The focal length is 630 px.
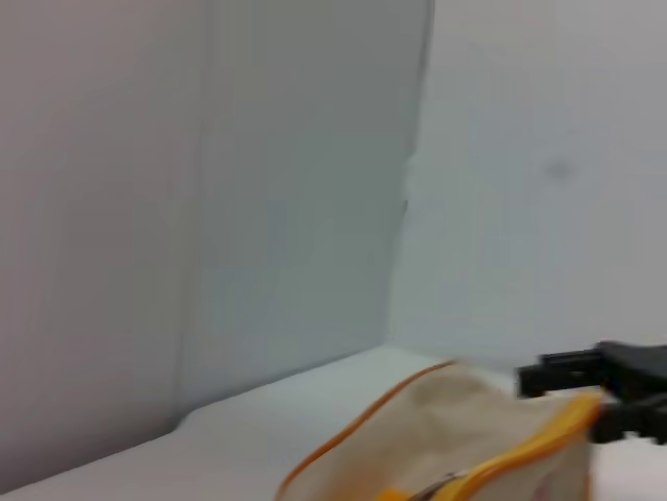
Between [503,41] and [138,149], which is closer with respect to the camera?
[138,149]

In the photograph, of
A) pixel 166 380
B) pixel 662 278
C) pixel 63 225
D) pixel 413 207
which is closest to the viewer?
pixel 63 225

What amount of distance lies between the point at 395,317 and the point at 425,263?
0.089 m

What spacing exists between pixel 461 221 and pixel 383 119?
188mm

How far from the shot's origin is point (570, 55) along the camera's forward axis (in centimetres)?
78.5

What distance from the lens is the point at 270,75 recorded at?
0.612 m

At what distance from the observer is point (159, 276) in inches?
20.98

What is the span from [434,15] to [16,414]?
69.8cm

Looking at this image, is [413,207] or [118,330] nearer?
[118,330]

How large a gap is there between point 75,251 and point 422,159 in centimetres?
54.2

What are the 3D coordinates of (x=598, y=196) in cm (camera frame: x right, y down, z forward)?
(33.2, -6.9, 78.2)

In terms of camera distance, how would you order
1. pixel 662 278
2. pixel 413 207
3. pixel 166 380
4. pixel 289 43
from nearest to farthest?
pixel 166 380 < pixel 289 43 < pixel 662 278 < pixel 413 207

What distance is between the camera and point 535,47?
80.6 cm

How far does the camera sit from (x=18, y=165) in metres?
0.426

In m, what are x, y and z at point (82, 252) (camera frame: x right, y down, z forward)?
(-0.180, -0.001, 0.472)

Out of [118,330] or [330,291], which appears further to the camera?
[330,291]

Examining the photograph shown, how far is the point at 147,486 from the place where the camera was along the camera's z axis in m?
0.451

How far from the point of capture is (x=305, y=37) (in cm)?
64.6

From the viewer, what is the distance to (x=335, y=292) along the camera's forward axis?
2.568ft

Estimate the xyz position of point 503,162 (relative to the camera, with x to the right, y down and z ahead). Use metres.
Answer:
(0.233, -0.120, 0.839)

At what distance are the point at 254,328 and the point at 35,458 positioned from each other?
24.9cm

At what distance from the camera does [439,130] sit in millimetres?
880

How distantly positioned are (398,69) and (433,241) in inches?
9.54
